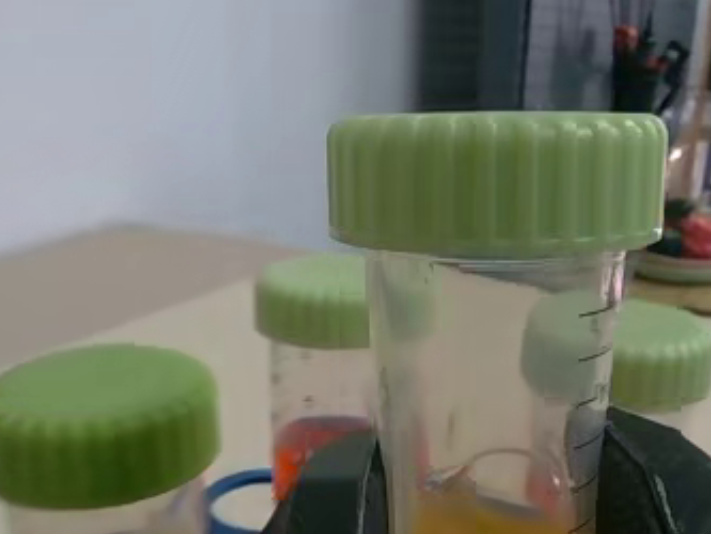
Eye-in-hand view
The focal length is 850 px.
How far off is the point at <370, 530> from whoever took this picture? Roughly is fine. Approximately 7 centimeters.
How far off is the point at <289, 436> from whoever took this picture? Roughly is fine. Approximately 18 centimeters.
How far off is the point at <135, 481> from whoever took this picture? Roughly is fine. Approximately 12 centimeters.
How far off is the point at <562, 131> from whoever took this picture? Roughly is fine. Approximately 7 centimeters.
How far off is the point at <393, 199> from whoever took this picture? Roughly is fine. Approximately 8 centimeters.
How far off is the point at <291, 347> from whoever took this picture? Roughly is fine. Approximately 18 centimeters.
What's the depth to the point at <590, 246>? Roughly is fine. About 7 centimeters.
